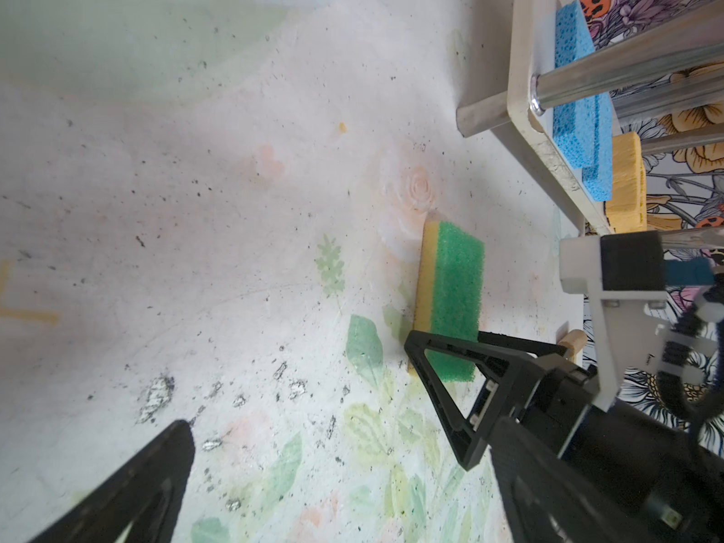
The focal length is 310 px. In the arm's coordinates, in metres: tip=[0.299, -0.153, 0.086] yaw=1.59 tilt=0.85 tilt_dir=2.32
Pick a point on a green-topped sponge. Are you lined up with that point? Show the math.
Green-topped sponge: pixel (451, 259)
Going straight down, the gripper lands at: (241, 382)
Offset right in the image ~ 0.160 m
Offset up in the image ~ 0.063 m
Image right, in the arm's axes = (cos(yaw), sin(yaw)) = (cos(1.59), sin(1.59)) = (-0.019, 1.000)
Image up, in the arm's axes = (-sin(yaw), cos(yaw)) = (-1.000, -0.019)
Move = offset right * image right + offset up * image up = 0.160 * (-0.019, 1.000) + 0.063 * (-1.000, -0.019) = (-0.066, 0.159) m
New position = tip + move = (0.299, -0.153) + (-0.066, 0.159) = (0.233, 0.006) m
Length of the move = sqrt((-0.066)**2 + 0.159**2) = 0.172 m
Lined up (within 0.02 m)? 0.172 >= 0.02, so no
